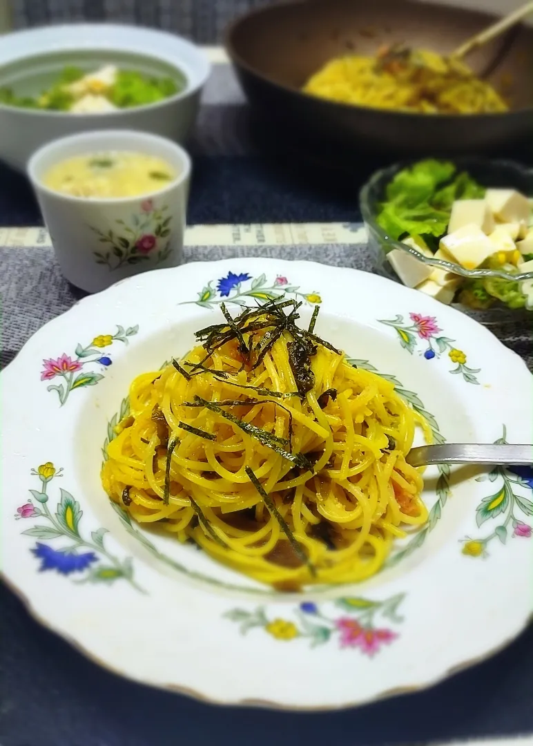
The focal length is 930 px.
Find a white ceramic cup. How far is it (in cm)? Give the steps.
Position in the image: (112, 221)
Edge pixels: (35, 154), (179, 261)
Size in pixels = sqrt((179 - 35)^2 + (261 - 154)^2) = 179 px
Real size ≈ 9.0 cm
Depth = focal length * real size / size in pixels = 930 * 9.0 / 179 = 46.8 cm
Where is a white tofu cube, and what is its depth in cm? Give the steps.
Position in the image: (468, 246)
Edge pixels: (440, 240), (494, 251)
Size in pixels = sqrt((494 - 440)^2 + (251 - 240)^2) = 55 px
Real size ≈ 2.7 cm
Depth = focal length * real size / size in pixels = 930 * 2.7 / 55 = 45.7 cm
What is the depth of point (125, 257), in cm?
46.3
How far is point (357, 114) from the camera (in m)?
0.526
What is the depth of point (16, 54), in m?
0.621
